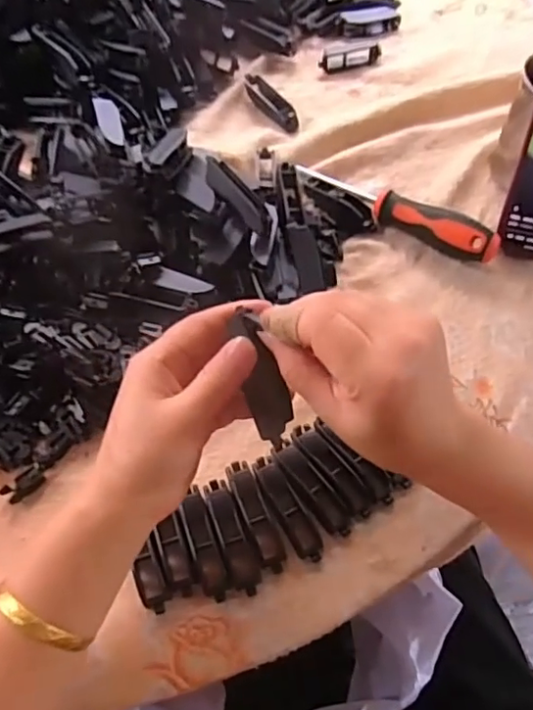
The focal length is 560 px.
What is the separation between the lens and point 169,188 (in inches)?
18.40

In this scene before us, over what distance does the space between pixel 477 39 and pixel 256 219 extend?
1.280ft

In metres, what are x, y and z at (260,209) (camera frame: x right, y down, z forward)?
(-0.002, -0.103, 0.446)

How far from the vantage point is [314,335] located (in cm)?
26.0

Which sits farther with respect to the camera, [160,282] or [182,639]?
[160,282]

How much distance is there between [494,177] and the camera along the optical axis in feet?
1.758

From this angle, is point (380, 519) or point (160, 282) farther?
point (160, 282)

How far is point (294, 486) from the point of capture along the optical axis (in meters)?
0.354

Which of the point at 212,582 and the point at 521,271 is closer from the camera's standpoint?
the point at 212,582

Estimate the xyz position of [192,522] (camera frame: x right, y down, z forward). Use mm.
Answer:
(-46, 109, 347)

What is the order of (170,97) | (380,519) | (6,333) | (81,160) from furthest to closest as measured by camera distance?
(170,97) → (81,160) → (6,333) → (380,519)

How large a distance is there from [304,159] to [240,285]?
0.558ft

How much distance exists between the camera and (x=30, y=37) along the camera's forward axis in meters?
0.562

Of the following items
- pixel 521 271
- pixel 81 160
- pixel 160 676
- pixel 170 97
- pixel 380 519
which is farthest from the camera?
pixel 170 97

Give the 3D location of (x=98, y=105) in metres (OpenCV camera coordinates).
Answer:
(-0.137, -0.200, 0.524)

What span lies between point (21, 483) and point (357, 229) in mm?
330

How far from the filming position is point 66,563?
26.8 cm

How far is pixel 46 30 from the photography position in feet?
1.881

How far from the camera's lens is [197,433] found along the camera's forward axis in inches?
11.08

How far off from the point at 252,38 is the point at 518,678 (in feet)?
2.255

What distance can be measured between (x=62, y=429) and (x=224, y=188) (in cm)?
21.3

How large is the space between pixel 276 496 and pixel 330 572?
0.196ft

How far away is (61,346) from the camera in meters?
0.400
